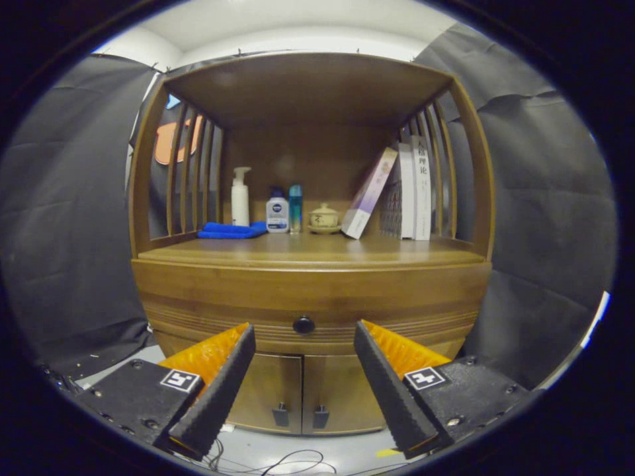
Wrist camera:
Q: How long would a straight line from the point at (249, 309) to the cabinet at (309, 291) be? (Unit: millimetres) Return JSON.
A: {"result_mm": 81}
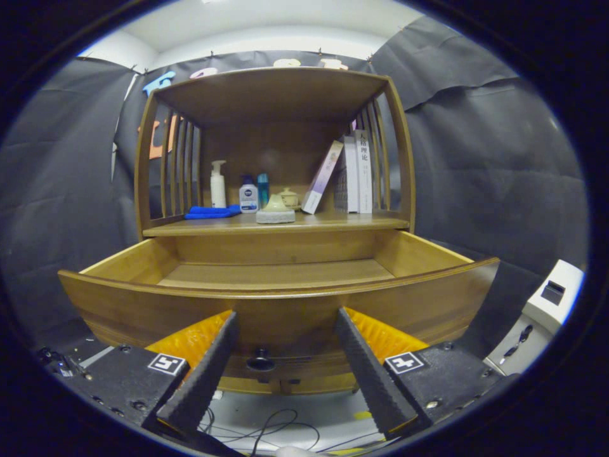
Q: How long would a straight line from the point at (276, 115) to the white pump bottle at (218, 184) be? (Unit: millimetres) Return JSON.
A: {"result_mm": 318}
